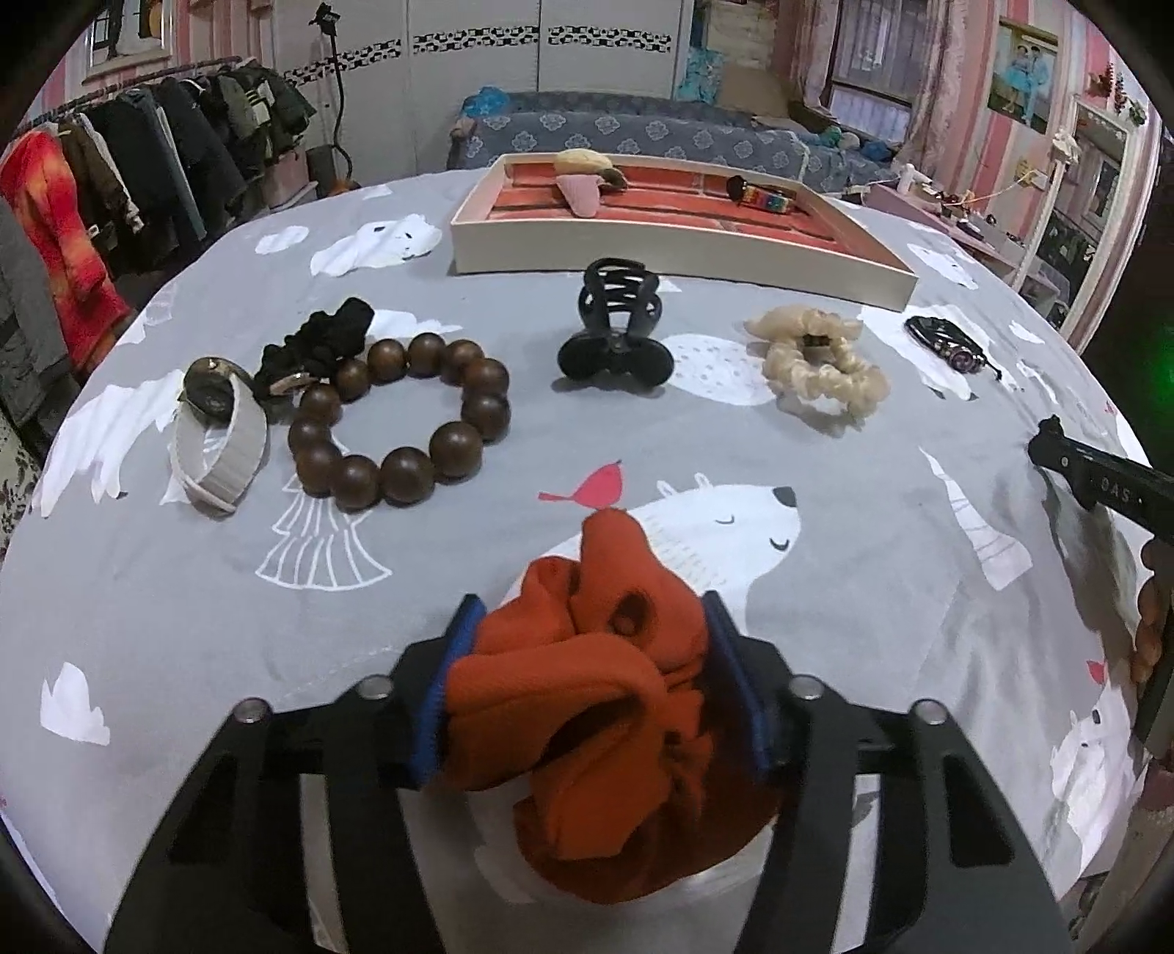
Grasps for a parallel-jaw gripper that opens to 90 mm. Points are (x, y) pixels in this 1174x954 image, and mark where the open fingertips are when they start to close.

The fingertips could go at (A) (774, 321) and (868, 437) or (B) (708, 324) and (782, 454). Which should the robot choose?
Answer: A

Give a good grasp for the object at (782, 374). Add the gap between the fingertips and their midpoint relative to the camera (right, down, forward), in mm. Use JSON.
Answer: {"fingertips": [[745, 320], [874, 432]], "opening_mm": 90, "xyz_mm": [105, -53, 194]}

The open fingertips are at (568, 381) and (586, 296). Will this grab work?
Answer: Yes

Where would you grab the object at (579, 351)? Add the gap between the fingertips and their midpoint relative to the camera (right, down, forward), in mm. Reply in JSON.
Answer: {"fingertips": [[553, 330], [682, 343]], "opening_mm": 57, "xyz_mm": [13, -64, 190]}

